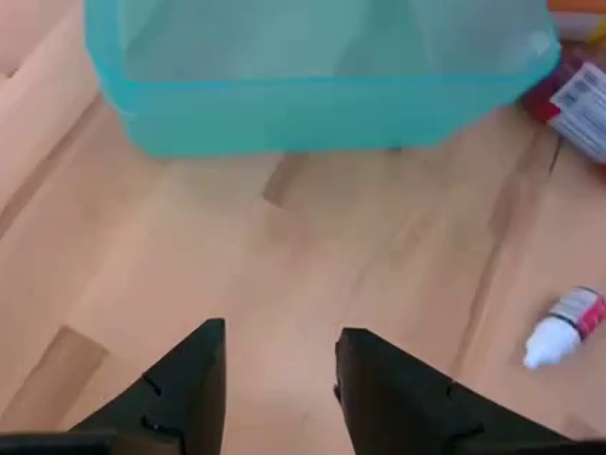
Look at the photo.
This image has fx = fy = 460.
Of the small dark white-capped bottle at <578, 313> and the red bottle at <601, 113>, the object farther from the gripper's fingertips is the red bottle.
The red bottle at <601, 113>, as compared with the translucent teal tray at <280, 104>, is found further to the right in the image.
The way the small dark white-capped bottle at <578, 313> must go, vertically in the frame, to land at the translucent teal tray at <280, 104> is up.
